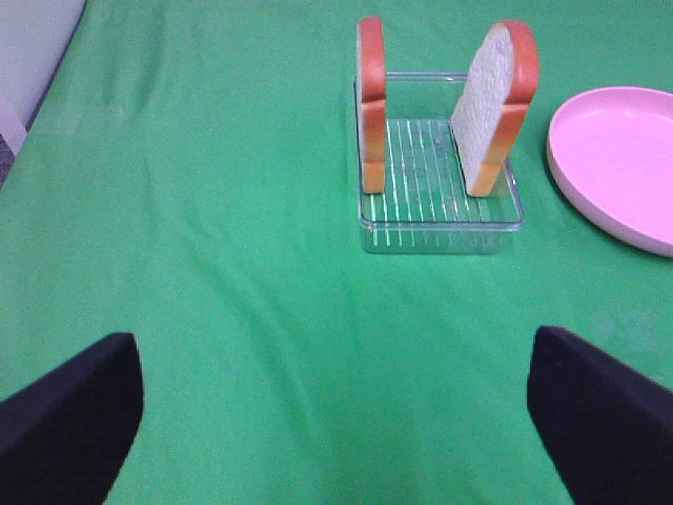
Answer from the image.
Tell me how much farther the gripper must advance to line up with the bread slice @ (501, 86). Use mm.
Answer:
329 millimetres
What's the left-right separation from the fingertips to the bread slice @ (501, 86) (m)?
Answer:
right: 0.138 metres
